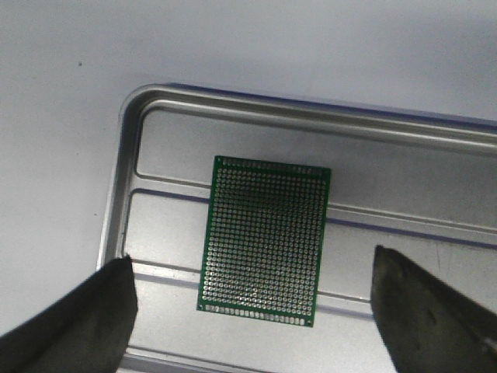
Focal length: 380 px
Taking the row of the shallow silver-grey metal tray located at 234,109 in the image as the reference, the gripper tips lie below it.
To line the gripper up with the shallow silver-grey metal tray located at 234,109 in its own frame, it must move 3.4 cm up.
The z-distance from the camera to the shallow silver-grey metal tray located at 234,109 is 19.9 cm.
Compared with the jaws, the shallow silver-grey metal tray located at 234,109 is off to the left.
